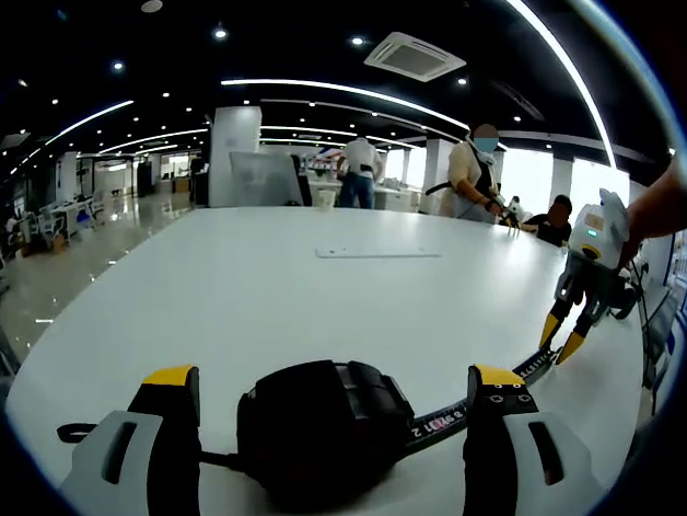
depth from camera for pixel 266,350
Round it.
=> 21 cm
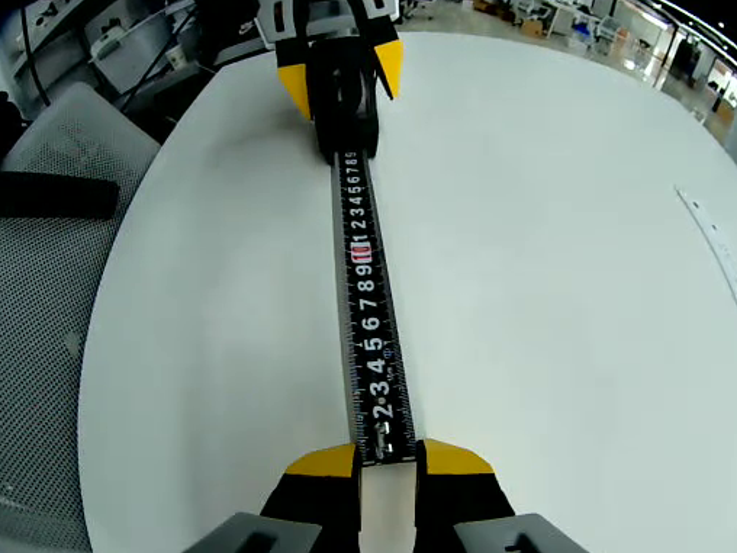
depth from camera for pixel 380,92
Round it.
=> 27 cm
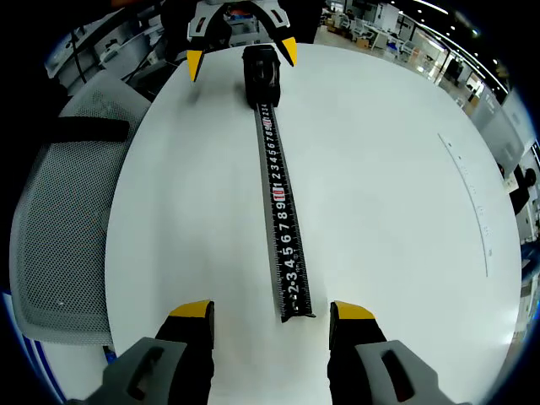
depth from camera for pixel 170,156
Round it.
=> 19 cm
